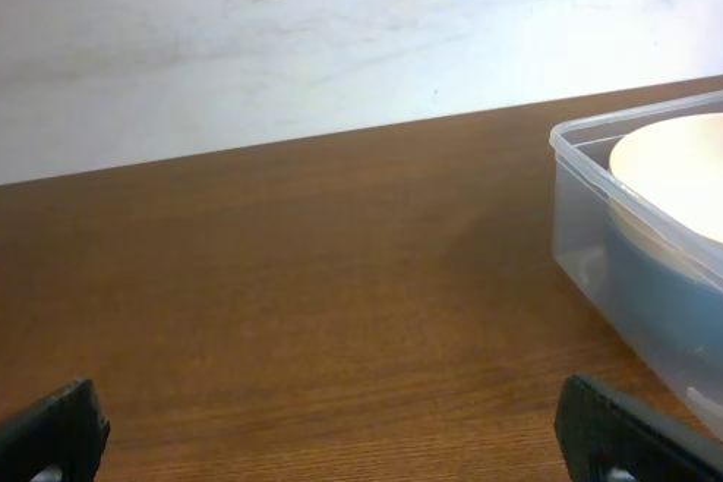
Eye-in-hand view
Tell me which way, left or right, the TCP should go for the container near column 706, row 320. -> right
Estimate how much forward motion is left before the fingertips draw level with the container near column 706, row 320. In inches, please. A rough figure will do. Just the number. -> 4
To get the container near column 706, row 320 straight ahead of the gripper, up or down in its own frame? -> down
